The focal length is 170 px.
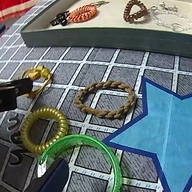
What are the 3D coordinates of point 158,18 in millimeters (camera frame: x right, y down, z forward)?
(98, -134, 263)

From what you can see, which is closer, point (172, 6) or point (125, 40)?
point (125, 40)

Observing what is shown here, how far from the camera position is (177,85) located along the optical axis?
0.17 m

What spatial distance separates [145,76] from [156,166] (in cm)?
10.2

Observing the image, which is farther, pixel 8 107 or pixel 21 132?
pixel 21 132

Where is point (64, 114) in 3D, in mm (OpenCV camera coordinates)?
(-34, 19, 183)

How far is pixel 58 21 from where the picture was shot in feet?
1.01

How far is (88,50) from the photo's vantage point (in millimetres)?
242

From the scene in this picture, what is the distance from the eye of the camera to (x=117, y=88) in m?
0.19

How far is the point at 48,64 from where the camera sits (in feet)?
0.80

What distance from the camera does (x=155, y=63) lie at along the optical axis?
0.20 metres

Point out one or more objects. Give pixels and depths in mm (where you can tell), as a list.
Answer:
- grey-green tray [116, 40]: 219 mm
- tan braided ring [105, 100]
- yellow hair tie [37, 76]
- yellow coil tie [44, 129]
- green bangle [84, 176]
- blue felt star [176, 127]: 144 mm

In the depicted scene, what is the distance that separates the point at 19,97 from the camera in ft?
0.72

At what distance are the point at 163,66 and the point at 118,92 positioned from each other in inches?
2.57

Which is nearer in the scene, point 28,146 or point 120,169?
point 120,169

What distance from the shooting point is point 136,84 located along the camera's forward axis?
0.19 metres

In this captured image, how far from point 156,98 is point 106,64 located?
0.08m

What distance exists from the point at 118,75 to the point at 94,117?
60mm
